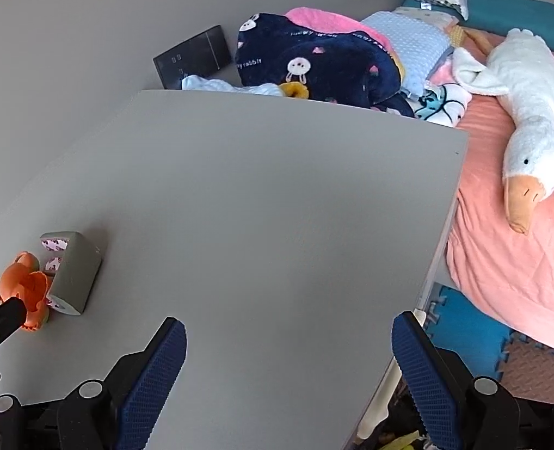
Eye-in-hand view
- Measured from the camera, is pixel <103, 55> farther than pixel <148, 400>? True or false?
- true
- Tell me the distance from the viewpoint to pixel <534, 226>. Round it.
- about 54 centimeters
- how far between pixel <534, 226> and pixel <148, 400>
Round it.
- about 73 centimeters
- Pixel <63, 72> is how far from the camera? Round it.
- about 38 centimeters
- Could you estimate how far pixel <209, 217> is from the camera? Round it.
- about 25 centimeters
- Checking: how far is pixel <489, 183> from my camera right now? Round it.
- about 58 centimeters
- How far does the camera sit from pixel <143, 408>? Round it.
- about 8 centimeters
